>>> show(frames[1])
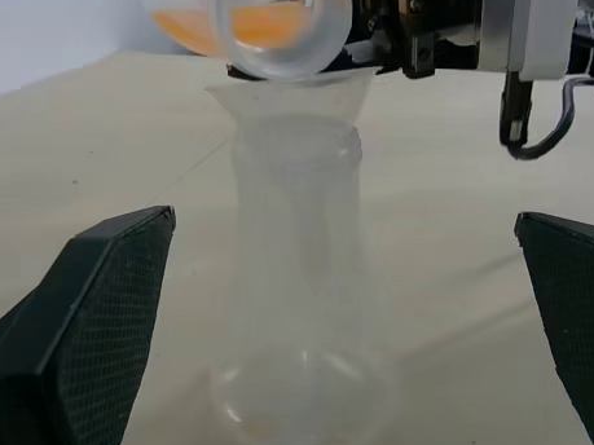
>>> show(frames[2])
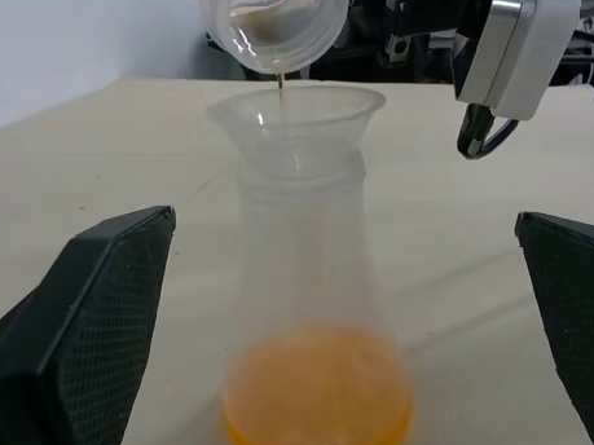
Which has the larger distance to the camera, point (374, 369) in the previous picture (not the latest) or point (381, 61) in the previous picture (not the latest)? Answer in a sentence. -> Point (374, 369) in the previous picture (not the latest) is the farther one.
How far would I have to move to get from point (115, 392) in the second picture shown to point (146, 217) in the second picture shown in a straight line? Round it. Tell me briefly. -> approx 3cm
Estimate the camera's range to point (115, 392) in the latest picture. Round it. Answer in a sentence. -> It's 7cm away.
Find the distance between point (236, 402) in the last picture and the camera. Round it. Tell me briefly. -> Estimated at 24cm.
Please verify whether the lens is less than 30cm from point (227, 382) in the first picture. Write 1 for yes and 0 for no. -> 1
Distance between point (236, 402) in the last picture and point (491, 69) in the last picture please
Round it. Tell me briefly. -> ~18cm
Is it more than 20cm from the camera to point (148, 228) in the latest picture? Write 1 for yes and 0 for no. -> 0
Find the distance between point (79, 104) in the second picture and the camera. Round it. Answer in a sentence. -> It's roughly 78cm from the lens.
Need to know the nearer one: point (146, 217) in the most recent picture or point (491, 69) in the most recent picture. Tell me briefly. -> Closer: point (146, 217) in the most recent picture
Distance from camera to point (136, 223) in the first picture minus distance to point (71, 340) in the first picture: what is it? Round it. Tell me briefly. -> 2cm more distance.
